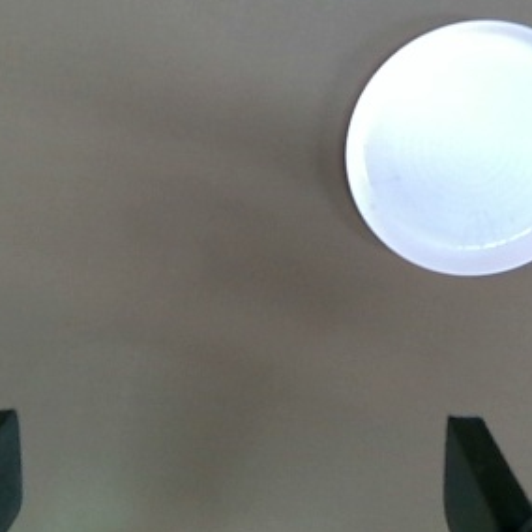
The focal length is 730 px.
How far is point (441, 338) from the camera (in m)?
0.570
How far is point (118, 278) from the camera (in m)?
0.565
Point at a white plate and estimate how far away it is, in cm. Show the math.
Location: (476, 143)
Opposite edges: (477, 21), (477, 274)
Size in pixels = 274 - 21 = 253 px
Real size ≈ 18.6 cm
Distance = focal length × real size / size in pixels = 730 × 18.6 / 253 = 53.7 cm
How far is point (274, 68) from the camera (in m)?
0.520
